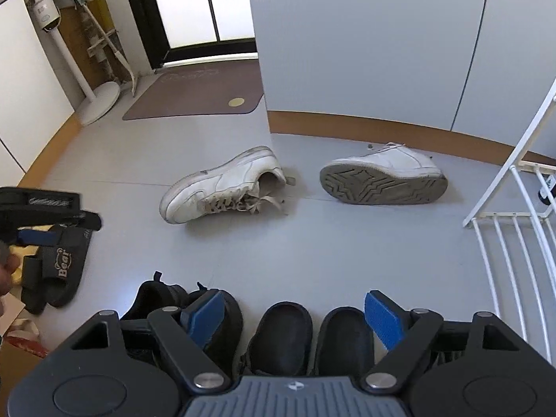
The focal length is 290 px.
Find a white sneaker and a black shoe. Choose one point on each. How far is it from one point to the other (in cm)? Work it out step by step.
White sneaker: pixel (395, 174), depth ≈ 58.3 cm
Black shoe: pixel (279, 347), depth ≈ 48.2 cm
Gap in the image plane ≈ 39.7 cm
Depth gap = 58.3 - 48.2 = 10.1 cm
Distance = sqrt(gap in the image plane^2 + depth gap^2) = sqrt(39.7^2 + 10.1^2) = 41.0 cm
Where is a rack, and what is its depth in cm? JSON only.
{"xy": [551, 226], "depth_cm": 56.3}
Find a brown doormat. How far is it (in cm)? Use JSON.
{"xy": [231, 85], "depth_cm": 100.6}
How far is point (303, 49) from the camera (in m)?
0.558
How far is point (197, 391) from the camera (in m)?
0.054
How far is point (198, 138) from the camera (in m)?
0.847
